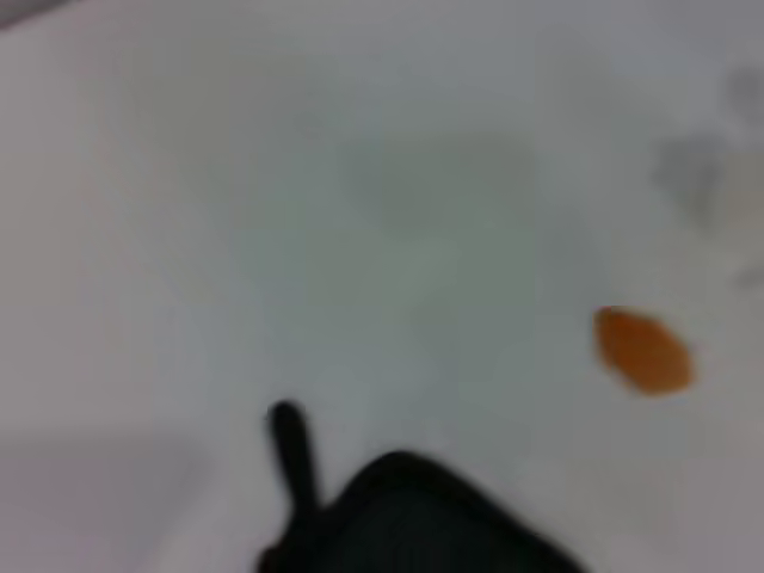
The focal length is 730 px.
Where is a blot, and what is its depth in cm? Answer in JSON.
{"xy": [644, 349], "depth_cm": 37.3}
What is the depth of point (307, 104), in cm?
39.6
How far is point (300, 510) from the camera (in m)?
0.29
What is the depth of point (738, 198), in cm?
44.3
